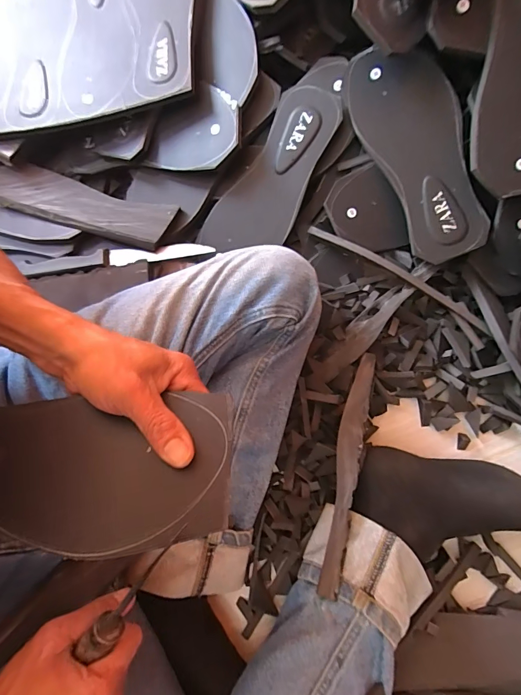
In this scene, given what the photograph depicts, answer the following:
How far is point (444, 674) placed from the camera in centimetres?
36.8

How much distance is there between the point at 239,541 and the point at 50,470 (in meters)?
0.22

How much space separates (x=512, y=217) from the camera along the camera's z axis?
40.4 cm

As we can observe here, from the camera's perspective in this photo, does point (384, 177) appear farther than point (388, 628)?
Yes

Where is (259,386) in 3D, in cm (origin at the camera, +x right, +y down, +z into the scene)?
(-0.1, 3.9, 37.0)

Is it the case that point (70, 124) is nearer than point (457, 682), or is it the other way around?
point (457, 682)

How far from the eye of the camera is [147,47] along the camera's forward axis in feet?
1.44

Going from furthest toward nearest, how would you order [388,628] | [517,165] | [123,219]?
[123,219]
[517,165]
[388,628]

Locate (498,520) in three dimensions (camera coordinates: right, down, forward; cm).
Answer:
(24.1, 17.4, 37.4)

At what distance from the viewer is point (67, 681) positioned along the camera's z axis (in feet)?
0.76

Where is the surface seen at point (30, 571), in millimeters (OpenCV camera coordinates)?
(-192, 187, 309)

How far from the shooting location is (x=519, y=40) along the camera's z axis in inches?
14.09

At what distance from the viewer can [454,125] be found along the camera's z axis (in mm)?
399

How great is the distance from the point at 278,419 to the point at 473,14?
0.45 m

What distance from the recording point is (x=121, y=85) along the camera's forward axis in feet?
1.47

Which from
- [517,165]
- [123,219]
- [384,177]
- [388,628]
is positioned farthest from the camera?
[123,219]

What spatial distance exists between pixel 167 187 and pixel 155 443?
1.225ft

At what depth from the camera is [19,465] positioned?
0.24 m

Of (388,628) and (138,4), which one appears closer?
(388,628)

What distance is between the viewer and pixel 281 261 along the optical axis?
360 millimetres

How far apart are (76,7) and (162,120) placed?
0.21 meters

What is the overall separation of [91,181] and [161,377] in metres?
0.40

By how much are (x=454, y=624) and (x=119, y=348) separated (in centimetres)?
43.6
